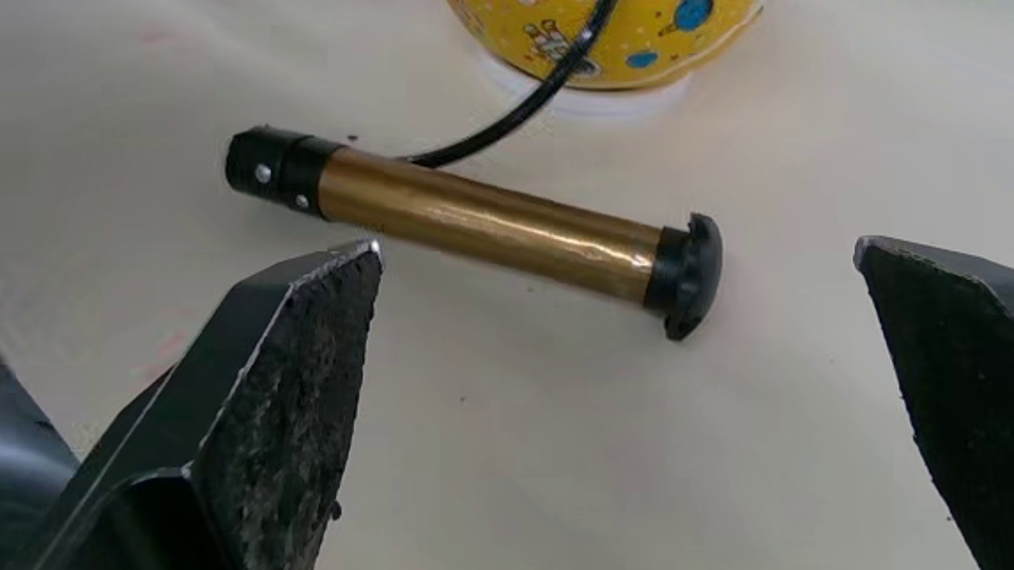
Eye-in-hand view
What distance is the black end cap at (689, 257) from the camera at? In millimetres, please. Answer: I'd say 250 millimetres.
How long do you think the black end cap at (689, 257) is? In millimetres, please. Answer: Looks like 48 millimetres.
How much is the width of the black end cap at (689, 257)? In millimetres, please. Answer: Just about 23 millimetres.
